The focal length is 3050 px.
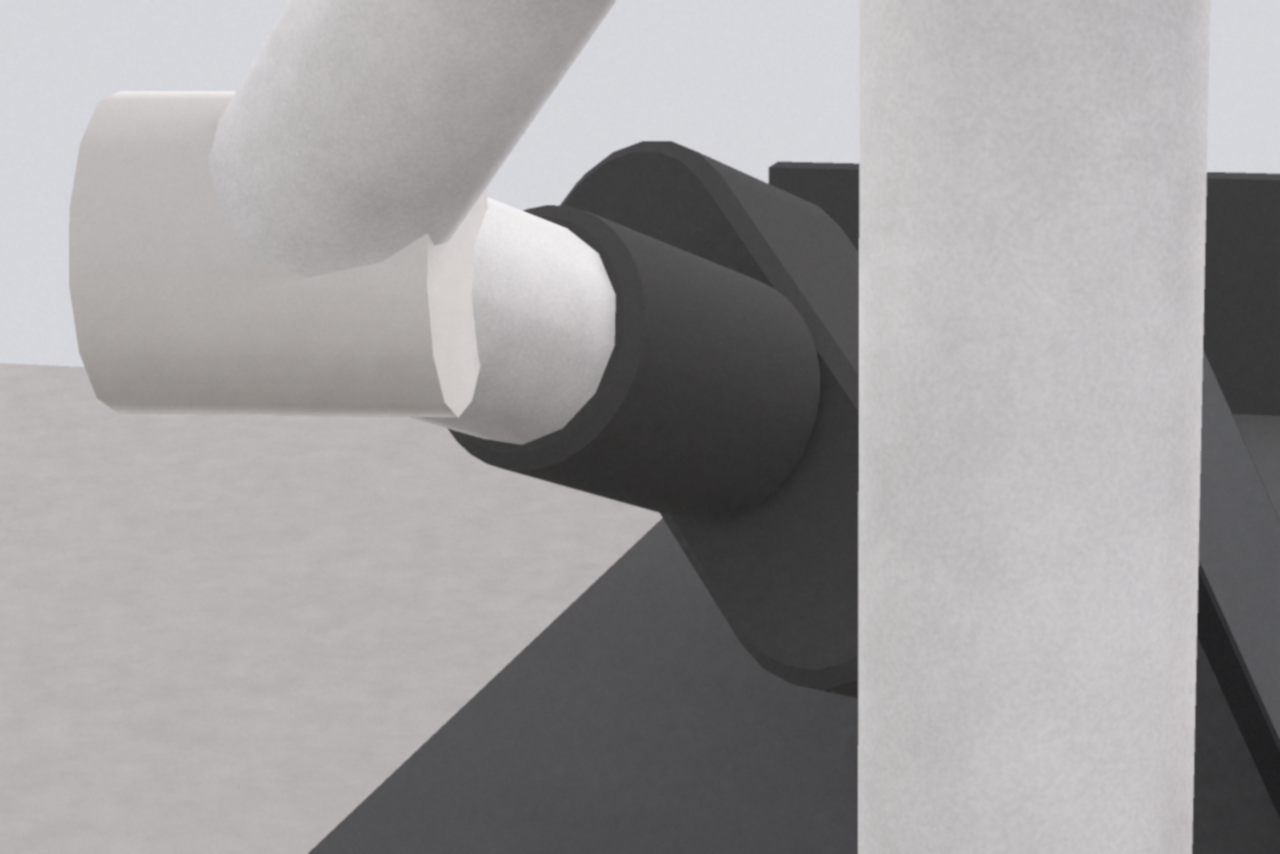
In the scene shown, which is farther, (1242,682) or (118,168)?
(1242,682)

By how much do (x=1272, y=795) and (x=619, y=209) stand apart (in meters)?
0.319

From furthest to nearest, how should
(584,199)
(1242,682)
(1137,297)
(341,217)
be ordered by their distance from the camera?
(1242,682) > (584,199) > (341,217) > (1137,297)

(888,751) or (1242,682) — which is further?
(1242,682)

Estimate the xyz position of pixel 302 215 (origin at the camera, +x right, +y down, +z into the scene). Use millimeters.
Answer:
(-56, -35, 507)

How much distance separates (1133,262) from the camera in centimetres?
37.2

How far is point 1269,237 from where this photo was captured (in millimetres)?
1482

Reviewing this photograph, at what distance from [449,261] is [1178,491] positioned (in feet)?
0.604

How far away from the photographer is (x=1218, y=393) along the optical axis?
1.192 m

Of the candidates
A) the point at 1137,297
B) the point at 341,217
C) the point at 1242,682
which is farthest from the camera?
the point at 1242,682

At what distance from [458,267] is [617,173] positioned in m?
0.150

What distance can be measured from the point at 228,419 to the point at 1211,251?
3.871m

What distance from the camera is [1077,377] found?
0.372m

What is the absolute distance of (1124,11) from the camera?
36.6 centimetres

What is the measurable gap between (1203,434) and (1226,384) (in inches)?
17.88

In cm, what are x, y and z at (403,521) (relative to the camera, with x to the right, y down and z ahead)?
(-35.3, 14.1, 456.5)

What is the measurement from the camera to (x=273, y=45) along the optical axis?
1.641 ft

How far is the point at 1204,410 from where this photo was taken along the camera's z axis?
110.3 centimetres

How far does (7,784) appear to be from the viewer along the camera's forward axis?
348.5 cm

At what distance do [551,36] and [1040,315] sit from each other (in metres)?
0.129

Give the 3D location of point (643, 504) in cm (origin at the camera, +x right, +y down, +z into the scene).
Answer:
(0.1, 1.6, 63.2)

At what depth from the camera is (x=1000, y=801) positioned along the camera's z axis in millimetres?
382
